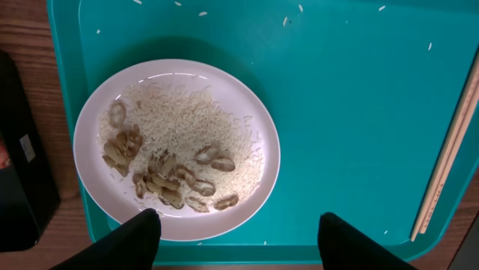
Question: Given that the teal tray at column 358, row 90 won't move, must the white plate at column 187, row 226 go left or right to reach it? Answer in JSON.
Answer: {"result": "right"}

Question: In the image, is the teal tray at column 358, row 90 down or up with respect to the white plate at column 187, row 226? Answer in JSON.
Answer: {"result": "up"}

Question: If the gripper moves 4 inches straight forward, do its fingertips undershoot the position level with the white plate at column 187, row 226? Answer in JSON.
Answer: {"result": true}

